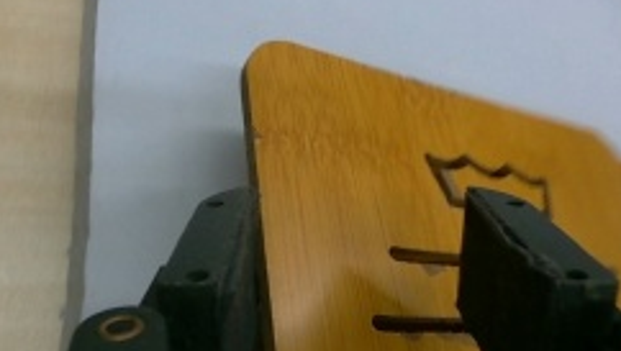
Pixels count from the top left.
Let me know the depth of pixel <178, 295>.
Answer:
7.0 centimetres
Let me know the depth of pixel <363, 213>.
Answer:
12.0 centimetres
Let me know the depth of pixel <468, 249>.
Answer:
9.8 centimetres
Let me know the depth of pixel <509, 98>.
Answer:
20.6 centimetres
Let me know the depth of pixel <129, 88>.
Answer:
14.4 centimetres
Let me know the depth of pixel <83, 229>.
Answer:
12.5 centimetres
